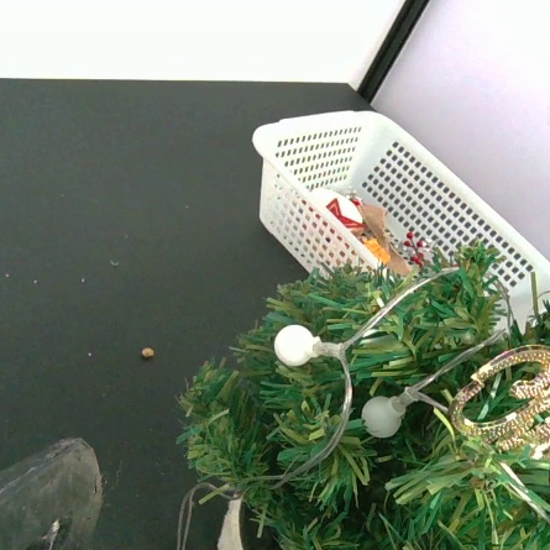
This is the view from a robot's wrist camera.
the white bulb at pixel (293,345) width, estimated:
0.6 inches
range to the white bulb at pixel (293,345):
7.1 inches
